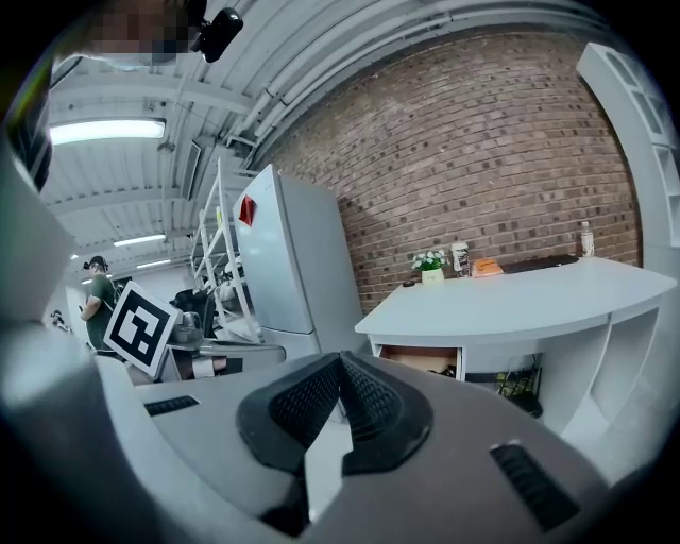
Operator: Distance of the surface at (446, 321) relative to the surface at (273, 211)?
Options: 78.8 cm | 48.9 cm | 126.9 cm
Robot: 78.8 cm
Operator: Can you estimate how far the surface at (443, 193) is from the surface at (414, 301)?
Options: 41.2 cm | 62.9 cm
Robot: 62.9 cm
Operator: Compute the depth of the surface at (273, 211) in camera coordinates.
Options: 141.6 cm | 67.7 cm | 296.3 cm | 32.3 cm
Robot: 67.7 cm
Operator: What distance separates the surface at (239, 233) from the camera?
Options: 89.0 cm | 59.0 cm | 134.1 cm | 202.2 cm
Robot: 89.0 cm
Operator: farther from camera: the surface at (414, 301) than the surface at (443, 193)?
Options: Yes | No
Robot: No
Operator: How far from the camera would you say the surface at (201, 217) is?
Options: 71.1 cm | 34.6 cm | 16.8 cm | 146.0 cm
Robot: 146.0 cm
